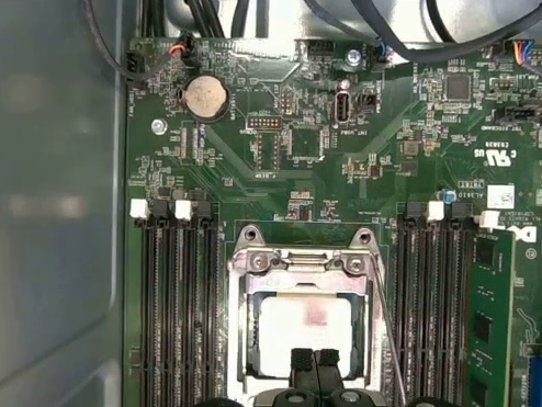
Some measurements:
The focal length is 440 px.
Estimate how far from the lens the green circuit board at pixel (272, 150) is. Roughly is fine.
8 in.

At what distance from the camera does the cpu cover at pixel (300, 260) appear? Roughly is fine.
8 in.

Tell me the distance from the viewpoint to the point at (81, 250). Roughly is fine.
7 in.

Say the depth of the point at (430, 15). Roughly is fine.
8 in.

